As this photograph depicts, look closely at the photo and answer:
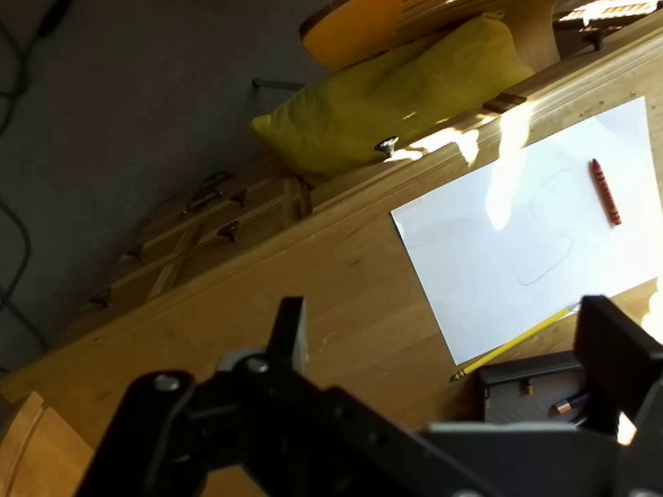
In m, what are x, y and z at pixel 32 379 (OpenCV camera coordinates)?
(-0.330, 0.145, 0.570)

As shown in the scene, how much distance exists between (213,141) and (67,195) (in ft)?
1.236

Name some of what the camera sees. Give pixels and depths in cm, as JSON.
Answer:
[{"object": "red crayon", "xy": [604, 192], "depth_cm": 54.1}, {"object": "black tray", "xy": [528, 368], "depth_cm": 58.6}, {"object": "white paper sheet", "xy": [469, 277], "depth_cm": 56.4}, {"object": "yellow cushion", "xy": [387, 104], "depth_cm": 73.8}, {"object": "yellow pencil", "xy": [513, 343], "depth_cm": 59.9}]

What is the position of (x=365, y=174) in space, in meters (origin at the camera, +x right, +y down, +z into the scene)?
(0.040, -0.085, 0.580)

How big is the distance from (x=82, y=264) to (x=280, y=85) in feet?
2.196

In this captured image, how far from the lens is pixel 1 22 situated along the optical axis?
1130 millimetres

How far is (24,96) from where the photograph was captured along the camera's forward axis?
3.871 feet

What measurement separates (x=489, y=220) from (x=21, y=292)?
1.239 m

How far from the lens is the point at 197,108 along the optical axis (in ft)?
3.972

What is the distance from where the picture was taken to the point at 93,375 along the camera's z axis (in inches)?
22.48

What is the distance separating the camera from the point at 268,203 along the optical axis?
681 millimetres

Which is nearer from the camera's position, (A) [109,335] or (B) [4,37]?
(A) [109,335]

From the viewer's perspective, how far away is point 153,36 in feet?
3.805

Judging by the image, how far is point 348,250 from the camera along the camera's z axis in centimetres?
54.2

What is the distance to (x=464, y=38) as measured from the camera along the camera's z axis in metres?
0.716

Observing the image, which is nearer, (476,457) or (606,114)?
(476,457)

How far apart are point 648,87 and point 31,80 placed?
1218 mm

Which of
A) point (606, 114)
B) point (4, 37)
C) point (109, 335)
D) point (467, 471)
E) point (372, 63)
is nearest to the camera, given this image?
point (467, 471)
